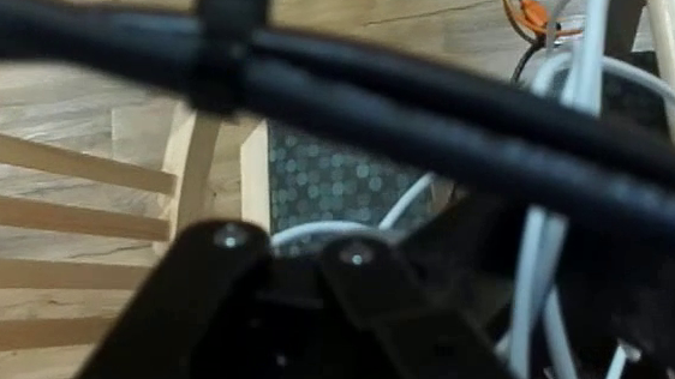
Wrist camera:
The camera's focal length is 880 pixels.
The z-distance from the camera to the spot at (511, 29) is 141.3 centimetres.
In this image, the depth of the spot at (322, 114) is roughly 9.0 centimetres.
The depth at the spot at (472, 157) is 8.9 centimetres.
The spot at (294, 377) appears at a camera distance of 12.1 centimetres.
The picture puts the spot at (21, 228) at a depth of 70.9 centimetres.
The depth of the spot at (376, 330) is 10.3 centimetres.
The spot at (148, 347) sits 10.7 centimetres from the camera.
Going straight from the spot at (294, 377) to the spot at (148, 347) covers 2.3 centimetres.
